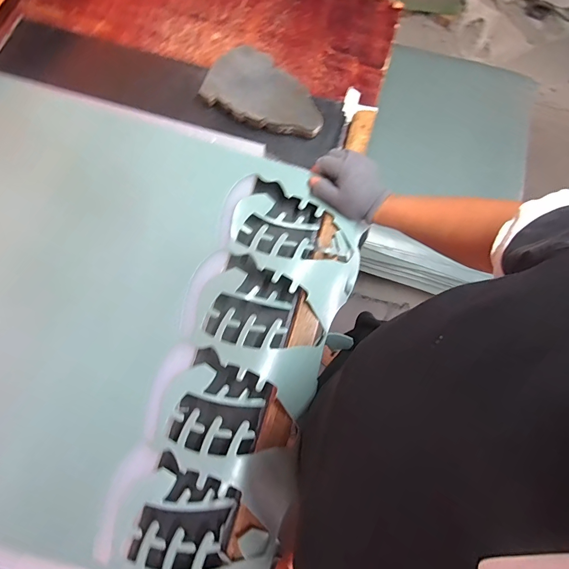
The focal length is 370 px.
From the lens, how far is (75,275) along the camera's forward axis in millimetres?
622

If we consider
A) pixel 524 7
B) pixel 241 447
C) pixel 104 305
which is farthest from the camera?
pixel 524 7

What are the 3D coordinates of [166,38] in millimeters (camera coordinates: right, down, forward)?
(-208, -432, 643)

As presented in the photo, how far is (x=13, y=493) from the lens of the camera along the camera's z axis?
44.8 cm

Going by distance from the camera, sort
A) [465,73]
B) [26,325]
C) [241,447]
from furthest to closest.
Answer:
[465,73]
[26,325]
[241,447]

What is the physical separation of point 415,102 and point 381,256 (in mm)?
890

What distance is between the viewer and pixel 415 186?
1.95 m

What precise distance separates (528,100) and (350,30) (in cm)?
141.9

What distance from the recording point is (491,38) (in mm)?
1744

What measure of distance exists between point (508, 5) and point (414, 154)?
32.54 inches

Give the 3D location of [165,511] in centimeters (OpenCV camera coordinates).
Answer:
(-13.5, 25.8, 41.6)

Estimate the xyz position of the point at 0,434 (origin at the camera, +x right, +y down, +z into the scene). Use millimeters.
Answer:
(-378, 200, 486)

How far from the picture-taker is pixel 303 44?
0.64m

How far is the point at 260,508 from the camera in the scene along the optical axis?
420 millimetres

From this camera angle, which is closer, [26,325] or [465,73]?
[26,325]

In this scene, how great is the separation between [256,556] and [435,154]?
1.90 m

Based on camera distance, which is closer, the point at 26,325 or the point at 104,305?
the point at 26,325

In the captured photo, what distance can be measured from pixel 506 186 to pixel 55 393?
2.13 meters

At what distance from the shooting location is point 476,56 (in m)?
1.77

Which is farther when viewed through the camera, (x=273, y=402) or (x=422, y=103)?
(x=422, y=103)

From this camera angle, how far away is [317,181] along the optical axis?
524 mm

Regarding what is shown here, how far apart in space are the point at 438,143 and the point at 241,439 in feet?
5.98

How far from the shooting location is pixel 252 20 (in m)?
0.66
